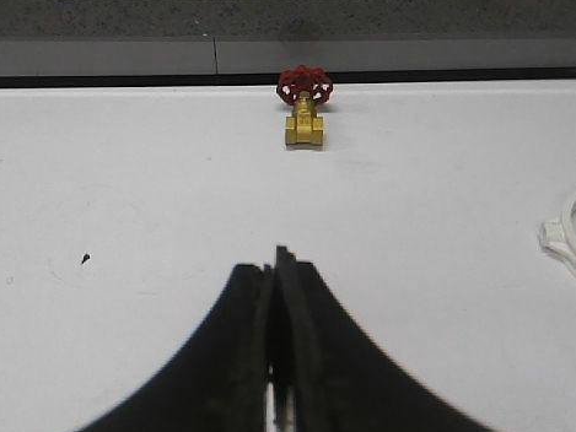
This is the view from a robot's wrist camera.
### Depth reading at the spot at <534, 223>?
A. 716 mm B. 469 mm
B.

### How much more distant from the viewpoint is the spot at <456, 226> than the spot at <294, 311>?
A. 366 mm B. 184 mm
A.

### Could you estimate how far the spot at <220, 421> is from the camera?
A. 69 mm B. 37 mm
A.

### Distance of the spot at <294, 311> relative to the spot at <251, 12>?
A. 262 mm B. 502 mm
B.

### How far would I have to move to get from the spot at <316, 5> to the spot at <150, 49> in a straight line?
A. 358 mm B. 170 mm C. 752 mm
B.

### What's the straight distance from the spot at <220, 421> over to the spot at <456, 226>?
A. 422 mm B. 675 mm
A.

